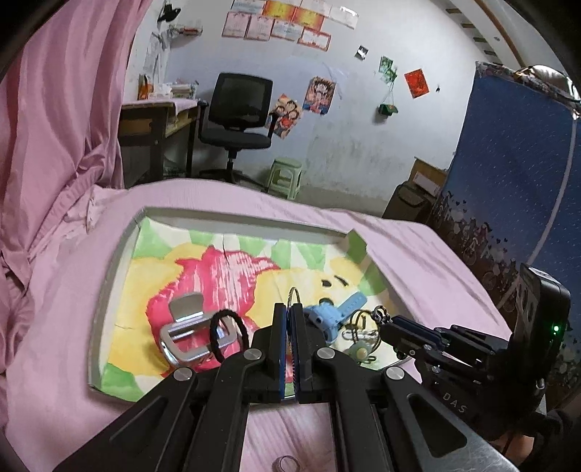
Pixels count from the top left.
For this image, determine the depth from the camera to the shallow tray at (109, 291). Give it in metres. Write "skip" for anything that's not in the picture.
0.16 m
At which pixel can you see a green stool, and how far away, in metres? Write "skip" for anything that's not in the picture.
(285, 178), 1.82 m
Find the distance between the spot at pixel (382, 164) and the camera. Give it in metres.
2.23 m
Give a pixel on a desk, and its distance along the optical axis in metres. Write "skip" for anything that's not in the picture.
(156, 120), 0.63 m
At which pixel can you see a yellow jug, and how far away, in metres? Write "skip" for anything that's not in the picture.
skip
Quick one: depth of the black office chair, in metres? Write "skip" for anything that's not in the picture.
1.47 m
